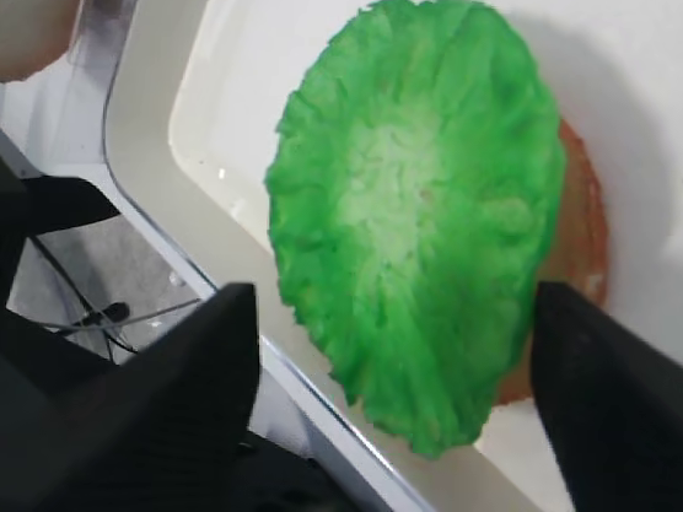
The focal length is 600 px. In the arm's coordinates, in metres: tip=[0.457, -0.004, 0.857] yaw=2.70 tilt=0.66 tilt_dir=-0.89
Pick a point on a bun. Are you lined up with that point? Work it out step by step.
Bun: at (590, 231)
Where the gripper would land if lowered straight down: (417, 311)
Error right in the picture ≈ 0.022 m
Error up in the picture ≈ 0.012 m
Picture right, in the arm's axes = (cos(yaw), sin(yaw)) = (cos(2.70), sin(2.70)) = (-0.904, 0.427)
Picture up, in the arm's axes = (-sin(yaw), cos(yaw)) = (-0.427, -0.904)
Move = error right × picture right + error up × picture up = 0.022 × (-0.904, 0.427) + 0.012 × (-0.427, -0.904) = (-0.025, -0.001) m
Target = tip + move = (0.457, -0.004) + (-0.025, -0.001) = (0.432, -0.005) m
Distance to move = √((-0.025)² + (-0.001)²) = 0.025 m
Lined up (within 0.02 m)? 0.025 ≥ 0.02, so no
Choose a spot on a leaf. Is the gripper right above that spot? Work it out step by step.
Leaf: at (412, 205)
Where the gripper would land if lowered straight down: (417, 311)
Error right in the picture ≈ -0.003 m
Error up in the picture ≈ 0.022 m
Picture right, in the arm's axes = (cos(yaw), sin(yaw)) = (cos(2.70), sin(2.70)) = (-0.904, 0.427)
Picture up, in the arm's axes = (-sin(yaw), cos(yaw)) = (-0.427, -0.904)
Move = error right × picture right + error up × picture up = -0.003 × (-0.904, 0.427) + 0.022 × (-0.427, -0.904) = (-0.007, -0.021) m
Target = tip + move = (0.457, -0.004) + (-0.007, -0.021) = (0.450, -0.025) m
Distance to move = √((-0.007)² + (-0.021)²) = 0.022 m
Lined up (within 0.02 m)? 0.022 ≥ 0.02, so no
